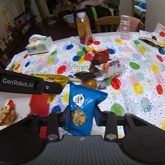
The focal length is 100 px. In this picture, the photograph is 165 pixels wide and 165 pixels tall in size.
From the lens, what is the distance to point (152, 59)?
36.8cm

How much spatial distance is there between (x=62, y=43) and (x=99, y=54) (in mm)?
308

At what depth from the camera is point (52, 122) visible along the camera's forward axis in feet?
0.24

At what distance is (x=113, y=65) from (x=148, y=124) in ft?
0.99

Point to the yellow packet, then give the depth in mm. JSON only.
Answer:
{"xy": [55, 79], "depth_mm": 164}

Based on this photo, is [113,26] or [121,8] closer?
[113,26]

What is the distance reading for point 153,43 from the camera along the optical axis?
420 millimetres

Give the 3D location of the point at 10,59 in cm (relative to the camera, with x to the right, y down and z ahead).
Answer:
(-176.8, -55.9, 194.2)

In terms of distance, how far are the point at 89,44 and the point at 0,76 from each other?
1.653ft

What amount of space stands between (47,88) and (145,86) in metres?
0.33

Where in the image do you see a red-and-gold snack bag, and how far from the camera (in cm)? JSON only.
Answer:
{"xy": [7, 113], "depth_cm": 28.0}

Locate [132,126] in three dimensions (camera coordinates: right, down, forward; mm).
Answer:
(38, 33, 64)

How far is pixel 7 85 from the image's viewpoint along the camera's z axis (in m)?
0.07

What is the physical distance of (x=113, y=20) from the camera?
71.4 centimetres

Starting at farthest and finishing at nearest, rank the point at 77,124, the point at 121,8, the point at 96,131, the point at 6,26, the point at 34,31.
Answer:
the point at 34,31
the point at 6,26
the point at 121,8
the point at 96,131
the point at 77,124

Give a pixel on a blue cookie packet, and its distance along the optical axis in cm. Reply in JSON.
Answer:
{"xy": [81, 101], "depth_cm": 13.4}

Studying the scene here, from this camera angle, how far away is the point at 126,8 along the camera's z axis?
147.8 cm

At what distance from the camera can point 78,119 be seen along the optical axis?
0.12 metres

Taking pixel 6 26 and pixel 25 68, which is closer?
pixel 25 68

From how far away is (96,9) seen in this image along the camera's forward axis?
1.46 metres
